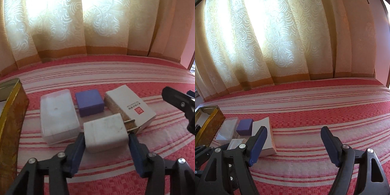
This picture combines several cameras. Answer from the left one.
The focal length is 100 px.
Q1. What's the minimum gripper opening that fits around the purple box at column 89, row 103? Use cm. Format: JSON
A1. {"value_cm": 3.8}

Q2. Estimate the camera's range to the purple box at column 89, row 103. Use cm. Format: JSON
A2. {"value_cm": 14.8}

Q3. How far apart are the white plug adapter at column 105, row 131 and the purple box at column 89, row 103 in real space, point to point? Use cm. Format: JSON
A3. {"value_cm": 5.6}

